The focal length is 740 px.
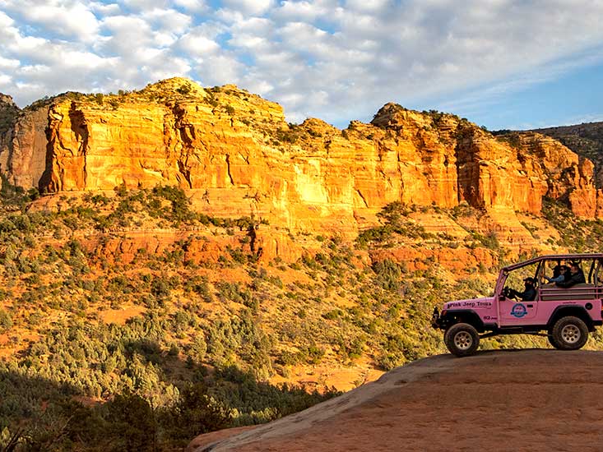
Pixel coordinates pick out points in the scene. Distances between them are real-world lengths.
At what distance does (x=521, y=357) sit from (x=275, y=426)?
425 centimetres

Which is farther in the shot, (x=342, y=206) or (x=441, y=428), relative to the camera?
(x=342, y=206)

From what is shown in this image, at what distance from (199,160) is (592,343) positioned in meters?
34.5

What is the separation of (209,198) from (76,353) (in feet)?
79.0

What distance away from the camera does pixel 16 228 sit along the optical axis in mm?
56800

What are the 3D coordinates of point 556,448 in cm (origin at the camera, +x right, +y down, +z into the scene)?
(250, 219, 736)

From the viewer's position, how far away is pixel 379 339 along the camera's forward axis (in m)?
52.3

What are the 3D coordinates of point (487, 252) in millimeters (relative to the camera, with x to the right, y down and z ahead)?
(17607, 2536, 71001)

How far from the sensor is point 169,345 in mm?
43929

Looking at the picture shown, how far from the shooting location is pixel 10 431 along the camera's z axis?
31.9 m

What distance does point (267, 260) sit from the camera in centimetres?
5848

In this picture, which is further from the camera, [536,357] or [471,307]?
[471,307]

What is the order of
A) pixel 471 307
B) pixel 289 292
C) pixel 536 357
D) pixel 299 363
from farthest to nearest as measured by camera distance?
1. pixel 289 292
2. pixel 299 363
3. pixel 471 307
4. pixel 536 357

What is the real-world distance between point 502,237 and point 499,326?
62.8 meters

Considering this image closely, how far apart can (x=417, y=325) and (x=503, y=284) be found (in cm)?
4216

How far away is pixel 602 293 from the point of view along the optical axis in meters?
15.0

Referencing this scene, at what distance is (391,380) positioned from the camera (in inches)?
465

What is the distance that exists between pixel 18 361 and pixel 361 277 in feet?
103

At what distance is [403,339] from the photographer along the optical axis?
52.7 metres

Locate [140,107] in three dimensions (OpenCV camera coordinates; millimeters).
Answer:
(-14177, -10417, 64578)

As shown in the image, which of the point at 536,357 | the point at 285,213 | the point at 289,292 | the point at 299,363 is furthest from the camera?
the point at 285,213

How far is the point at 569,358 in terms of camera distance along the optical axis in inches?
454
